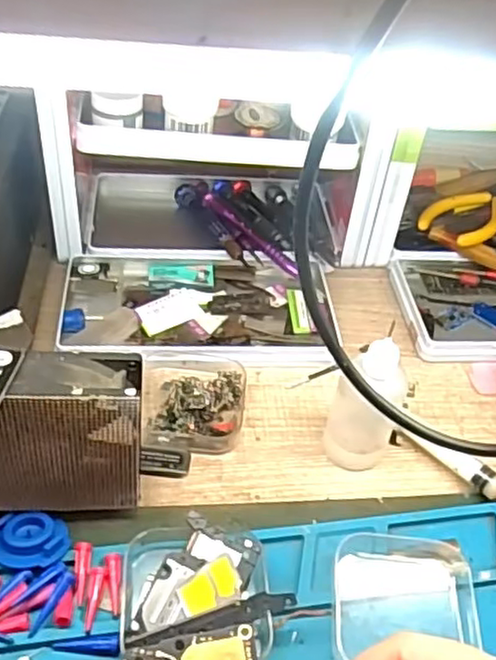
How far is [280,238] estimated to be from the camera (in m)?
0.48

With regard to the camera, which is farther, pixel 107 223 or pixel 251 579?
pixel 107 223

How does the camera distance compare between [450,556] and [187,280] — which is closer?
[450,556]

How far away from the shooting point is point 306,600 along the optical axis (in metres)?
0.30

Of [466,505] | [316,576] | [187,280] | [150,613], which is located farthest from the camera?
[187,280]

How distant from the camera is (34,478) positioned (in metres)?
0.31

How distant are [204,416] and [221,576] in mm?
100

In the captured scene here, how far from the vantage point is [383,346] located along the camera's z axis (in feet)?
1.07

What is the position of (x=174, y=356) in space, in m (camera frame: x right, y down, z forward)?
(-0.044, 0.016, 0.400)

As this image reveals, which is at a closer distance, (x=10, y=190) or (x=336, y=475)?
(x=336, y=475)

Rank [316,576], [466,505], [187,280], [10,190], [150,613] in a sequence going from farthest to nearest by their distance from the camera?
[187,280] > [10,190] > [466,505] > [316,576] > [150,613]

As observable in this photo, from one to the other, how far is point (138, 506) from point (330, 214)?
0.28 meters

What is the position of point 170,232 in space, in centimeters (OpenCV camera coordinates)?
(-6.1, -7.6, 51.5)

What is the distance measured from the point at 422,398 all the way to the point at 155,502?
0.18m

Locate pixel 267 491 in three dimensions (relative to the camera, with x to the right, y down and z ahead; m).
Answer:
(0.011, 0.086, 0.350)

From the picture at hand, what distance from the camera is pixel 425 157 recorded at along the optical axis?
1.829ft

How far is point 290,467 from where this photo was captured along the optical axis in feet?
1.19

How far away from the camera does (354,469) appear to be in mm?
364

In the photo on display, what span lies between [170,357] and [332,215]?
194 millimetres

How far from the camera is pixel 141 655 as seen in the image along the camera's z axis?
0.26 m

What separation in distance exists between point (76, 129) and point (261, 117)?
116mm

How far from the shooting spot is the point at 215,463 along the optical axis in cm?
35.9

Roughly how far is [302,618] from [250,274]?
0.813 feet
